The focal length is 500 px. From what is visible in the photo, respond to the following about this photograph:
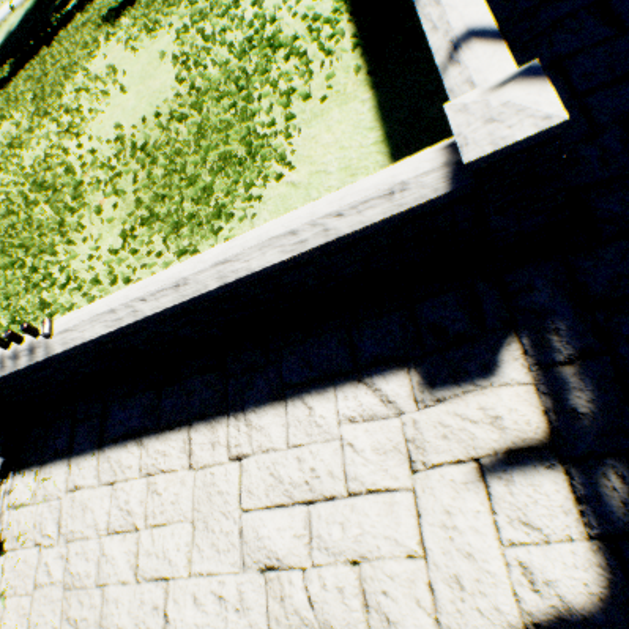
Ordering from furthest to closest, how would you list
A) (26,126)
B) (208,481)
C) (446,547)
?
1. (26,126)
2. (208,481)
3. (446,547)

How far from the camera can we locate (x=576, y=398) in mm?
2873

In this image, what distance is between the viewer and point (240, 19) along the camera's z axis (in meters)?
6.70

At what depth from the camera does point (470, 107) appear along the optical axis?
2.75 m

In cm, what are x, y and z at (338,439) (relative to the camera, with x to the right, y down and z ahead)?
(13, 83, 332)

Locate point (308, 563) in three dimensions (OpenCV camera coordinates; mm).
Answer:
(-53, 1530, 3023)

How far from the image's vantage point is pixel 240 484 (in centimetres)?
346

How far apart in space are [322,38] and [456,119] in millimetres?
3277

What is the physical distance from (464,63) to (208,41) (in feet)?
16.2

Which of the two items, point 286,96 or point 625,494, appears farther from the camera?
point 286,96

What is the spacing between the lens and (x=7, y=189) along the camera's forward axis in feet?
26.8

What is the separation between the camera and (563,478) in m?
2.72

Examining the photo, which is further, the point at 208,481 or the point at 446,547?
the point at 208,481

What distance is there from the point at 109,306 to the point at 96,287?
193cm

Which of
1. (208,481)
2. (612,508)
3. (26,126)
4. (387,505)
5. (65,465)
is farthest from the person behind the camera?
(26,126)

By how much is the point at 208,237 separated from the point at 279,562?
9.93 feet

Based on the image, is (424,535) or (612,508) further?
(424,535)

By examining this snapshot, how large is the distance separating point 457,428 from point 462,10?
2.54 m

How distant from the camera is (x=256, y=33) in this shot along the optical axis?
6.34 metres

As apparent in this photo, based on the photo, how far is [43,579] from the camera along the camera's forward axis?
151 inches

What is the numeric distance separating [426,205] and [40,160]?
738 cm

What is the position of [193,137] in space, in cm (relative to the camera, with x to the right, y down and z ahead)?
(-143, -201, 577)

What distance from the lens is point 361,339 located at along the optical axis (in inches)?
141
